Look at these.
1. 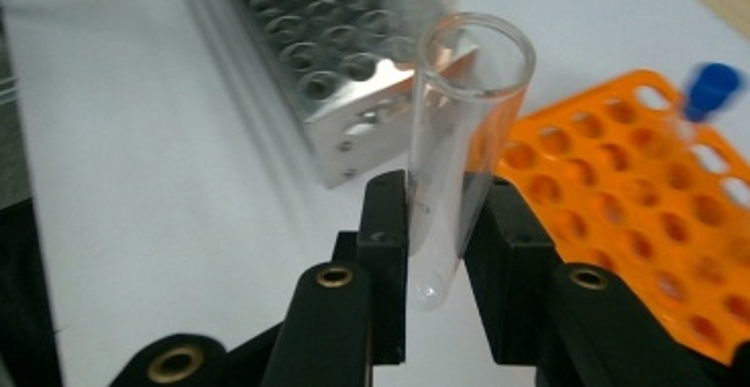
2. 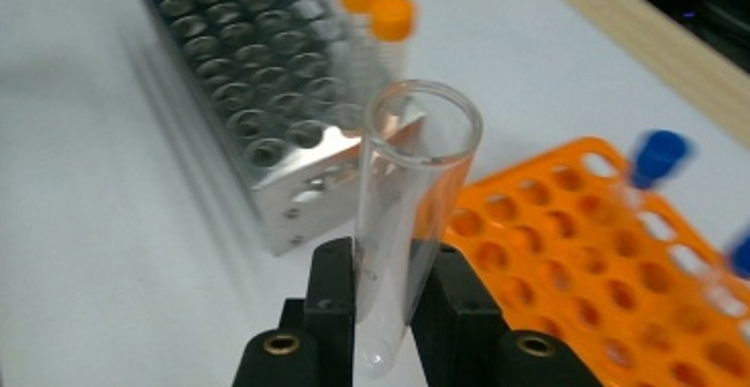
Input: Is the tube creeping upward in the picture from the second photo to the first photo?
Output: yes
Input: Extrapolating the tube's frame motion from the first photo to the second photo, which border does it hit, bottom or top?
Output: bottom
